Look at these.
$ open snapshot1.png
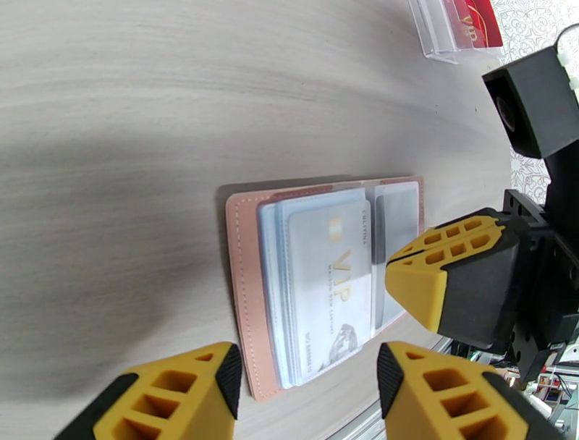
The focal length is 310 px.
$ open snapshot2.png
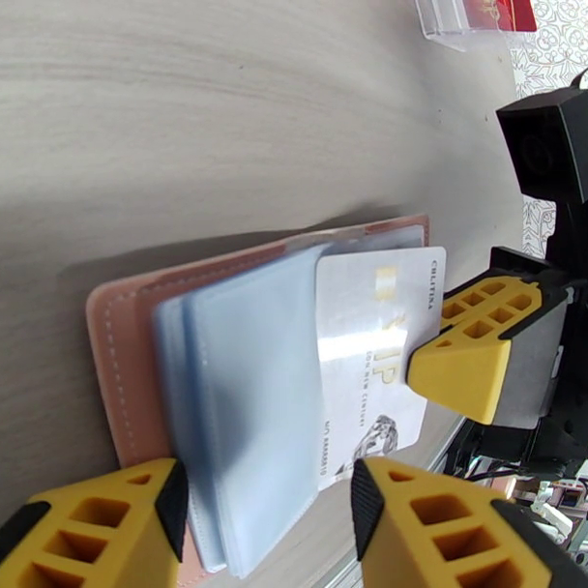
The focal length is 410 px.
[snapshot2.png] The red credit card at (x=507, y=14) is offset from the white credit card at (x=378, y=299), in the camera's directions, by 12.9 cm to the right, 18.6 cm up and 5.0 cm forward.
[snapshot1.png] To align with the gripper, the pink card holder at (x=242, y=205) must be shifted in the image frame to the right.
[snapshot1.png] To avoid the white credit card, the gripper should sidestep left.
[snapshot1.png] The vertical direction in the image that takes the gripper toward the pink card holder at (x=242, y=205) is up.
